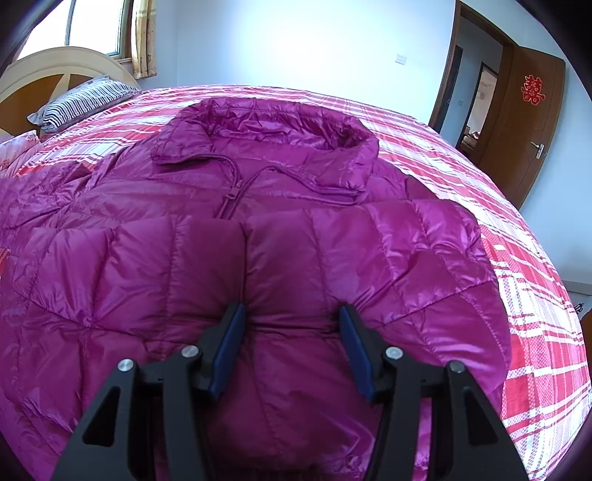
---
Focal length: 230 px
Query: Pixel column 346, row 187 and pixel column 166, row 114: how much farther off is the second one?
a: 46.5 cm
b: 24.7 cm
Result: b
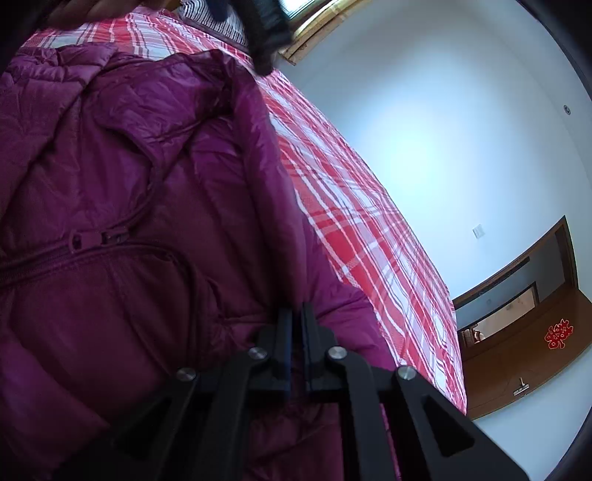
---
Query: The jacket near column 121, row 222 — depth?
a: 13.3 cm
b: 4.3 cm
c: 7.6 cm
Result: c
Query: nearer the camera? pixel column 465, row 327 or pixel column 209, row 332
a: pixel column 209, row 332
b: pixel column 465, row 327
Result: a
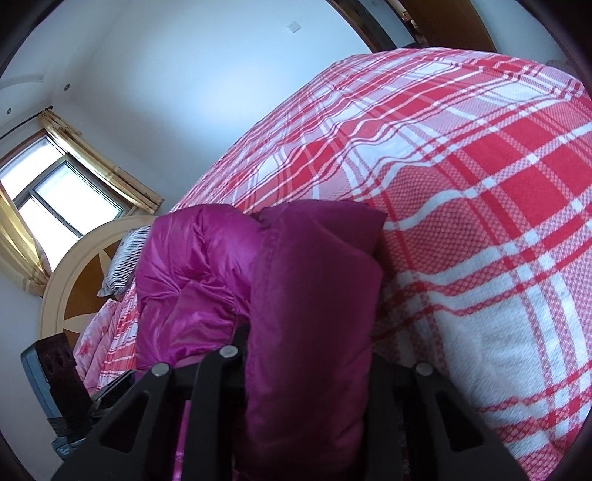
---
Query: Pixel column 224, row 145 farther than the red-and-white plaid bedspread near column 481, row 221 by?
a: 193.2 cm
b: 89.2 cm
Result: a
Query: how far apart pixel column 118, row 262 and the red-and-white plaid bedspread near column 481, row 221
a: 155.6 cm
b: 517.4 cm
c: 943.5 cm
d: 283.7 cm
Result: a
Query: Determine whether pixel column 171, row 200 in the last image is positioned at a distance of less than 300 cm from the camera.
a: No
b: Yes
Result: b
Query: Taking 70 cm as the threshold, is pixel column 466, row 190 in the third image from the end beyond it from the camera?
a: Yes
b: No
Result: b
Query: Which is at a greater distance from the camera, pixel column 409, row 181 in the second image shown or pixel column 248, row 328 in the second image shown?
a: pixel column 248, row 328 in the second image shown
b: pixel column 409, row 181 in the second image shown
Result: b
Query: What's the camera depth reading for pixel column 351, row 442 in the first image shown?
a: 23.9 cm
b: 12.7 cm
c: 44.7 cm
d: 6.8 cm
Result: d
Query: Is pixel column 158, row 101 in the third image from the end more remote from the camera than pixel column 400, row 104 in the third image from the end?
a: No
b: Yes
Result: a
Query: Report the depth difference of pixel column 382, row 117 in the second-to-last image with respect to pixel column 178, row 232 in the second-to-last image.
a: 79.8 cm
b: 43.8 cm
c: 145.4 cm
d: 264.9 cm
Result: c
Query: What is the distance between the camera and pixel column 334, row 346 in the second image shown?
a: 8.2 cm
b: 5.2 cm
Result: a
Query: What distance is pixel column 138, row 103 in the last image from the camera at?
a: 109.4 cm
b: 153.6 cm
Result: b
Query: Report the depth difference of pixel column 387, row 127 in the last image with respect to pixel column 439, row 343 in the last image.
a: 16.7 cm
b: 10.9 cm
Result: b
